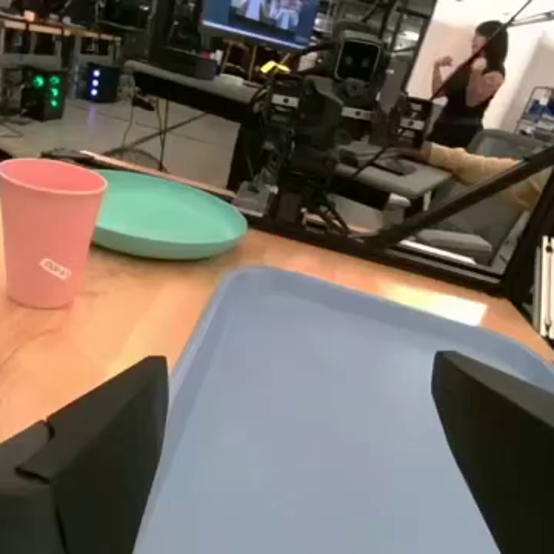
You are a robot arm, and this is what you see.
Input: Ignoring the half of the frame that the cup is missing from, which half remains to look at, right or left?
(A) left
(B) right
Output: (A)
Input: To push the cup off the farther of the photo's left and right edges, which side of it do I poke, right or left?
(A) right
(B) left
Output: (B)
